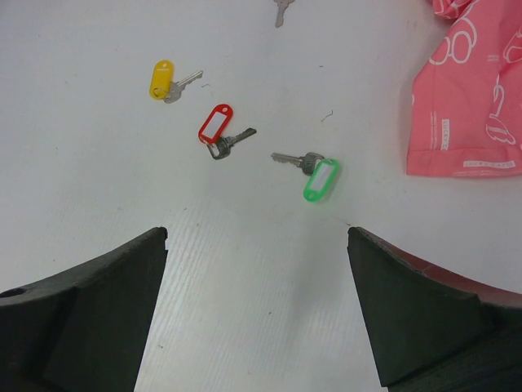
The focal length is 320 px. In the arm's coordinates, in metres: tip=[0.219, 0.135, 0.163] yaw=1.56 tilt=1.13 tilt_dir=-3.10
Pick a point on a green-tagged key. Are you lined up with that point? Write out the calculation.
Green-tagged key: at (321, 180)
Going straight down, the gripper lands at: (276, 253)
Gap right in the picture ≈ 0.043 m
Gap up in the picture ≈ 0.066 m
Picture right, in the arm's axes = (cos(yaw), sin(yaw)) = (cos(1.56), sin(1.56)) = (0.011, 1.000)
Picture up, in the arm's axes = (-sin(yaw), cos(yaw)) = (-1.000, 0.011)
Move = gap right × picture right + gap up × picture up = 0.043 × (0.011, 1.000) + 0.066 × (-1.000, 0.011) = (-0.066, 0.044) m
Goal = tip + move = (0.219, 0.135) + (-0.066, 0.044) = (0.153, 0.179) m
Length of the move = √((-0.066)² + 0.044²) = 0.079 m
Lined up (within 0.02 m)? 0.079 ≥ 0.02, so no
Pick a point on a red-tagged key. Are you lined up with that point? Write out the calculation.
Red-tagged key: at (220, 118)
Going straight down, the gripper lands at: (276, 253)
Gap right in the picture ≈ -0.057 m
Gap up in the picture ≈ 0.140 m
Picture right, in the arm's axes = (cos(yaw), sin(yaw)) = (cos(1.56), sin(1.56)) = (0.011, 1.000)
Picture up, in the arm's axes = (-sin(yaw), cos(yaw)) = (-1.000, 0.011)
Move = gap right × picture right + gap up × picture up = -0.057 × (0.011, 1.000) + 0.140 × (-1.000, 0.011) = (-0.141, -0.055) m
Goal = tip + move = (0.219, 0.135) + (-0.141, -0.055) = (0.078, 0.080) m
Length of the move = √((-0.141)² + (-0.055)²) = 0.151 m
Lined up (within 0.02 m)? 0.151 ≥ 0.02, so no
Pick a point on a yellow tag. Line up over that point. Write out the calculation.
Yellow tag: at (164, 69)
Going straight down, the gripper lands at: (276, 253)
Gap right in the picture ≈ -0.121 m
Gap up in the picture ≈ 0.202 m
Picture right, in the arm's axes = (cos(yaw), sin(yaw)) = (cos(1.56), sin(1.56)) = (0.011, 1.000)
Picture up, in the arm's axes = (-sin(yaw), cos(yaw)) = (-1.000, 0.011)
Move = gap right × picture right + gap up × picture up = -0.121 × (0.011, 1.000) + 0.202 × (-1.000, 0.011) = (-0.203, -0.119) m
Goal = tip + move = (0.219, 0.135) + (-0.203, -0.119) = (0.016, 0.016) m
Length of the move = √((-0.203)² + (-0.119)²) = 0.235 m
Lined up before the move (within 0.02 m)? 0.235 ≥ 0.02, so no
